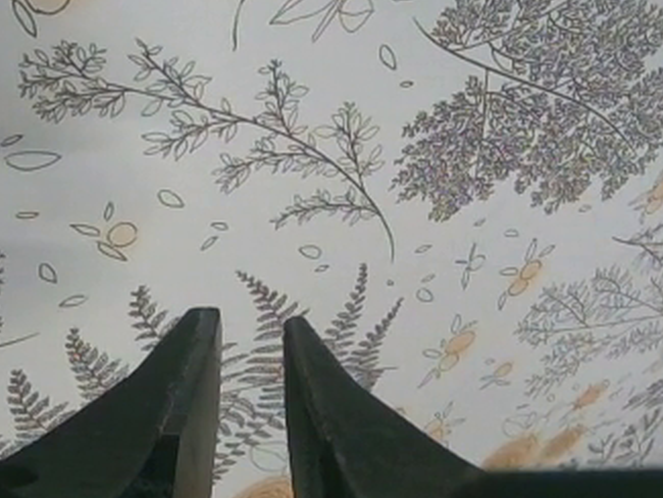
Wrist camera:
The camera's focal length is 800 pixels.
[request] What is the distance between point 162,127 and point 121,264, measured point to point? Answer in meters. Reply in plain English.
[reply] I'd say 0.038 meters.
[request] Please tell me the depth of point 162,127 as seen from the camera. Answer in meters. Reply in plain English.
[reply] Looks like 0.172 meters.
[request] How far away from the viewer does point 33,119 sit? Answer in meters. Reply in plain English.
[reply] Estimated at 0.155 meters.
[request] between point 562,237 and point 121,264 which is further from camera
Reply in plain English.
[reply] point 562,237
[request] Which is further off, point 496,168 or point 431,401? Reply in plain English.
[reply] The more distant is point 431,401.
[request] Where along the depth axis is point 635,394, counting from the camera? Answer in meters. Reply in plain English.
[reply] Around 0.437 meters.
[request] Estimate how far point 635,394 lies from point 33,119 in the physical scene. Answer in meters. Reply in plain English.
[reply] About 0.371 meters apart.
